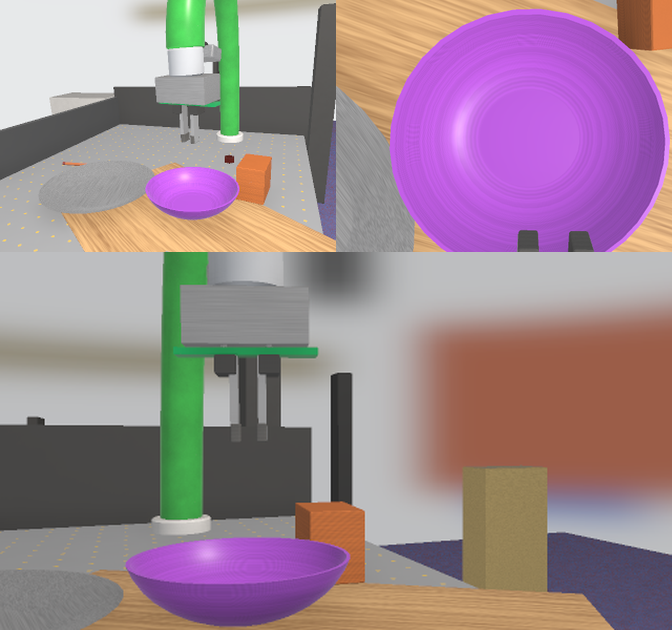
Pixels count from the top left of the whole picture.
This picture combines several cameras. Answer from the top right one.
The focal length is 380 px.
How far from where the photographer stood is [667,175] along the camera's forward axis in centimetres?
28.6

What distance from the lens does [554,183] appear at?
28.7 centimetres

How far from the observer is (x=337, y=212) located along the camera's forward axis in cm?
30.0

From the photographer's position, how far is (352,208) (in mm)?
299

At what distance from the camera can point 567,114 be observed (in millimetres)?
275

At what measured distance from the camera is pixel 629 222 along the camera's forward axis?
252 millimetres

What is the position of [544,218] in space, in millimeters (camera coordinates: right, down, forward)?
(31, 71, 285)

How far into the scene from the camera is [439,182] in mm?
273

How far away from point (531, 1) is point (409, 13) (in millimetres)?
85

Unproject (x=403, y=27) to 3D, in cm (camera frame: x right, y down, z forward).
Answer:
(-6.9, -6.8, 27.1)

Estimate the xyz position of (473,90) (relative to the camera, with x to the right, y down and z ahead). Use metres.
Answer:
(-0.021, -0.025, 0.270)

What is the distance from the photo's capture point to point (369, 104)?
0.284m

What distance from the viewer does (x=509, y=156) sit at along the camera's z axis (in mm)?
284
